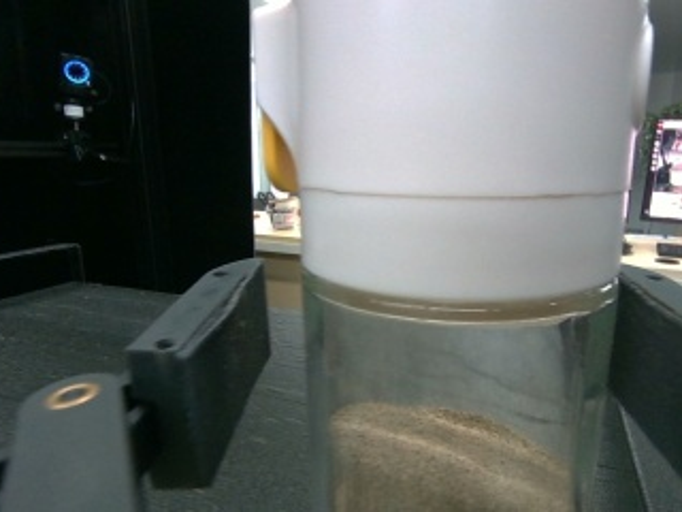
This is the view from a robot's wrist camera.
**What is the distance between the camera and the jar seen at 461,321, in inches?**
It's 2.6 in away.

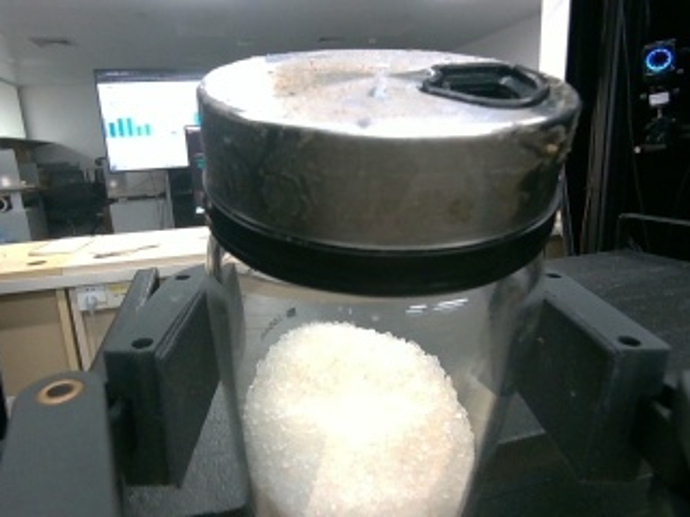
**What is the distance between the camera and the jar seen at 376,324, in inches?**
It's 2.6 in away.

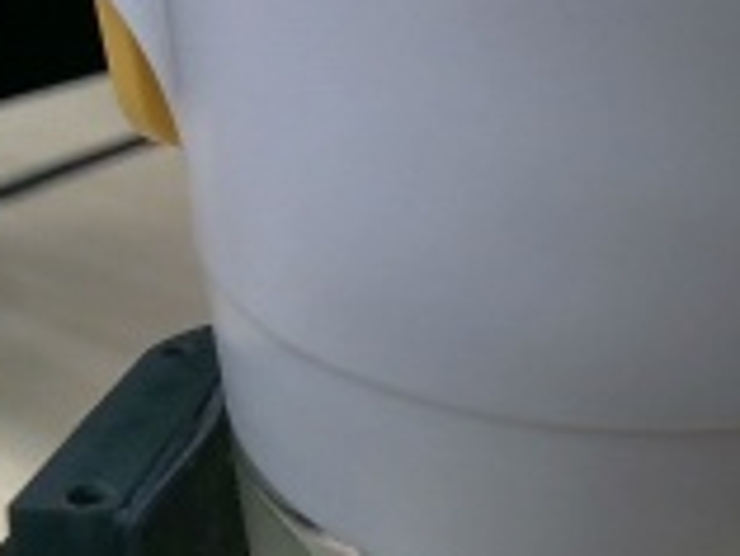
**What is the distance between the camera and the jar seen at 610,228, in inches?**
It's 2.2 in away.

